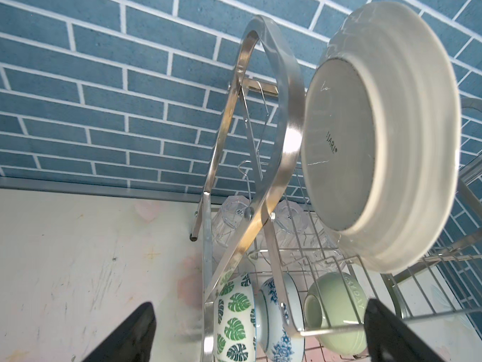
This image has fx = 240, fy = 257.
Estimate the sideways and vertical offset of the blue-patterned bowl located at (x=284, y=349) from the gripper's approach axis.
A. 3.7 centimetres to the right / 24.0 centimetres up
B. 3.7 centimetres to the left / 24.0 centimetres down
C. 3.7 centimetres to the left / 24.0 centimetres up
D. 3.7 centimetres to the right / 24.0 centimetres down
D.
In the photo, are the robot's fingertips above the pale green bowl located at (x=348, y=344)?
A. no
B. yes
B.
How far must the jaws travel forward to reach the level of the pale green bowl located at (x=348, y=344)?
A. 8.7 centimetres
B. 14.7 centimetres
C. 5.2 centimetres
B.
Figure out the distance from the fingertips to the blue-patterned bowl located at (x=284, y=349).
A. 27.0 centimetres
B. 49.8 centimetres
A.
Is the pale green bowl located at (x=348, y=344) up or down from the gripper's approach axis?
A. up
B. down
B.
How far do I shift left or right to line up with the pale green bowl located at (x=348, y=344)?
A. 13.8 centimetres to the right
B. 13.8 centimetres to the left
A.
